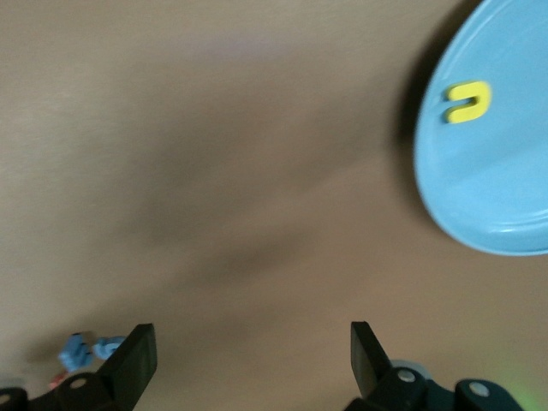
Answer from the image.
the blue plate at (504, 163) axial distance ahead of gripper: 8 cm.
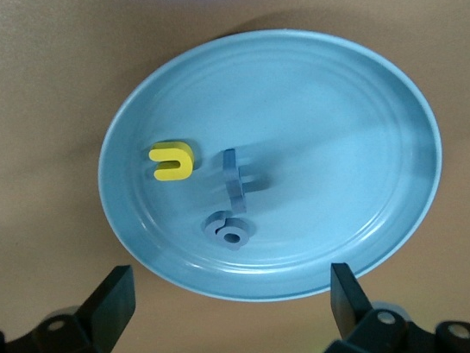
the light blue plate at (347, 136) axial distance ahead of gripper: 4 cm.
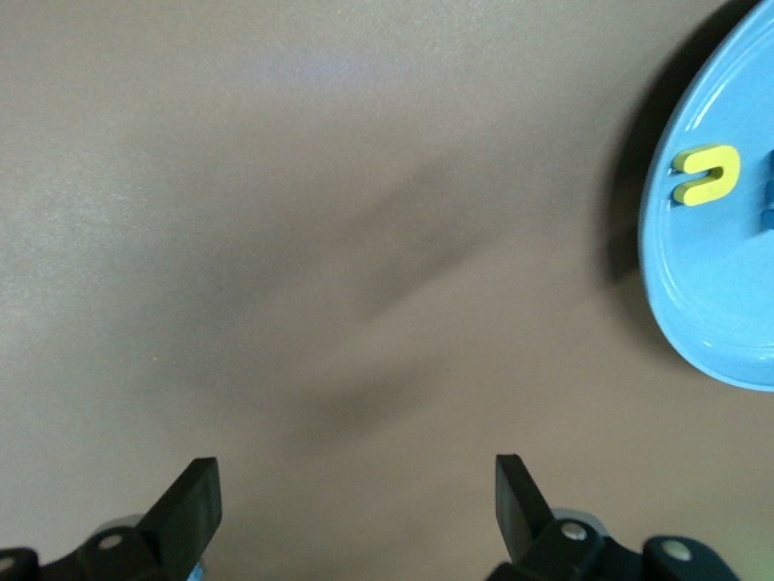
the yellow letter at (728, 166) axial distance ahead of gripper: 4 cm.
